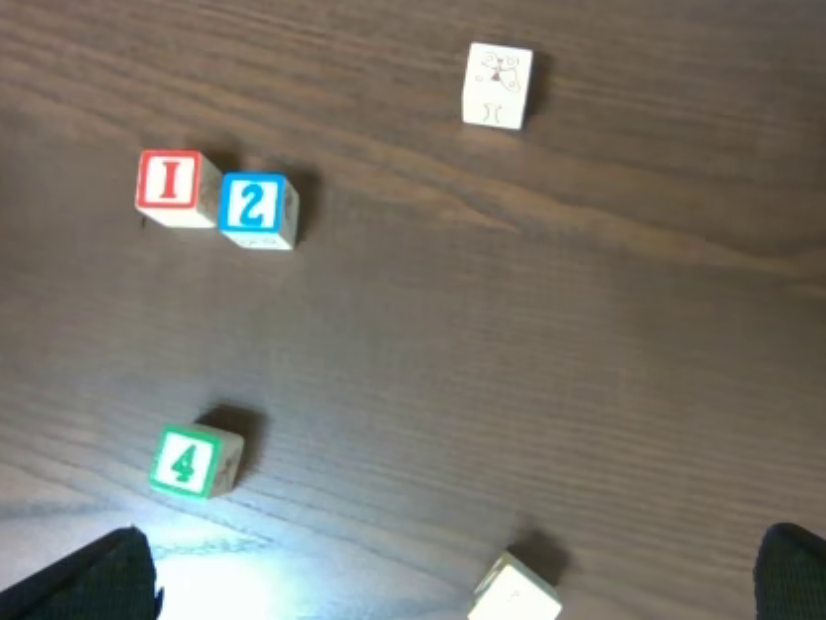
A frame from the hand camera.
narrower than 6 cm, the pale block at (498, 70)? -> Yes.
